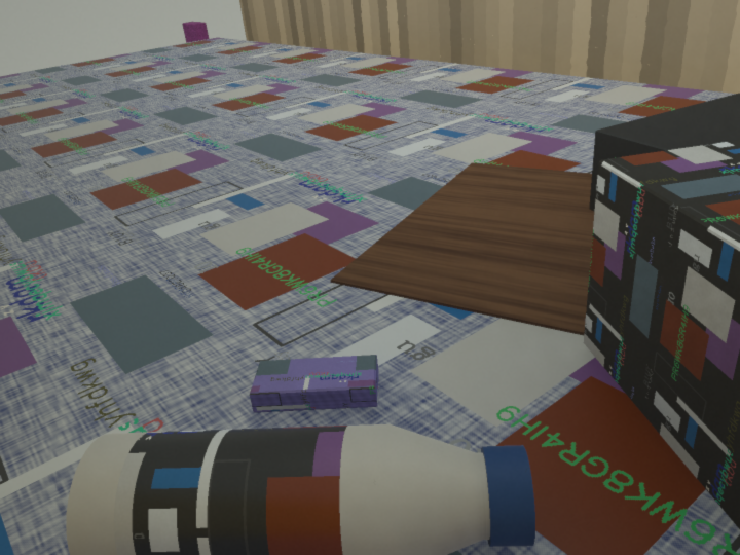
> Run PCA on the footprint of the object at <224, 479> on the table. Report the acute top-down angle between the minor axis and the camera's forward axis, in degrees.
3
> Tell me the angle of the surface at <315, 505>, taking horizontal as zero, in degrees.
45
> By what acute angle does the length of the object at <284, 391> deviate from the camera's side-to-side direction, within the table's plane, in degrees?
2
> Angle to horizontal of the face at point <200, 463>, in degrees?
13
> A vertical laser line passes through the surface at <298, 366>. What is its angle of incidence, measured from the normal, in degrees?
0
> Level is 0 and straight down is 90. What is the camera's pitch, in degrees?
28
